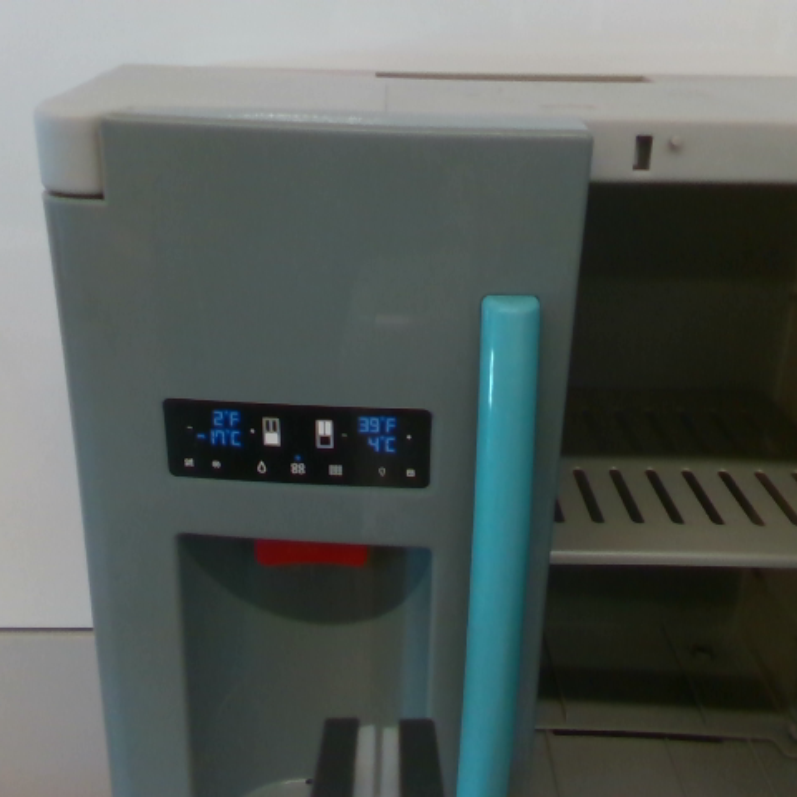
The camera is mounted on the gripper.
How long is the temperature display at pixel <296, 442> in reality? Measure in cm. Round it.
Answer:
~9 cm
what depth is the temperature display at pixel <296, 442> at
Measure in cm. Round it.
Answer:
~33 cm
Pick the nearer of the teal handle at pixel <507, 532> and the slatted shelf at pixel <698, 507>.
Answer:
The teal handle
